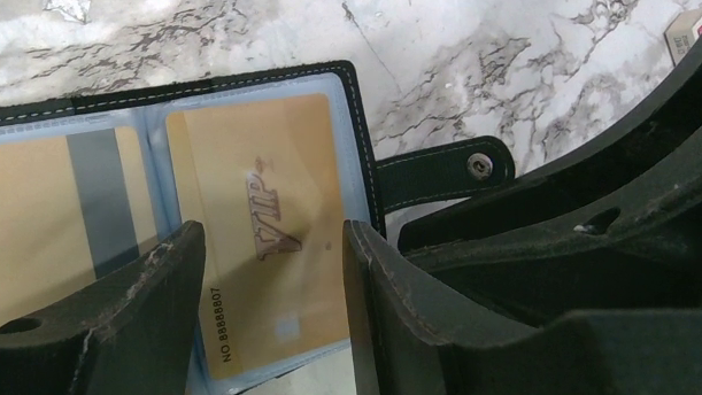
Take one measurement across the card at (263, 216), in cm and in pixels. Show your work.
Real size ≈ 8.5 cm
Edges: (246, 103), (285, 359)
Size in the image = √((285 − 246)² + (359 − 103)²) = 259 px
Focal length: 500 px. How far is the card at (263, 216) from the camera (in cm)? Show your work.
Depth = focal length × real size ÷ size in the image = 500 × 8.5 ÷ 259 = 16.4 cm
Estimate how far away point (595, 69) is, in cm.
27.6
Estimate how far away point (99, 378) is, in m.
0.067
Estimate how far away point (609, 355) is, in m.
0.033
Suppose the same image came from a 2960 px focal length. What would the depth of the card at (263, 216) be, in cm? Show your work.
Depth = focal length × real size ÷ size in the image = 2960 × 8.5 ÷ 259 = 97.1 cm
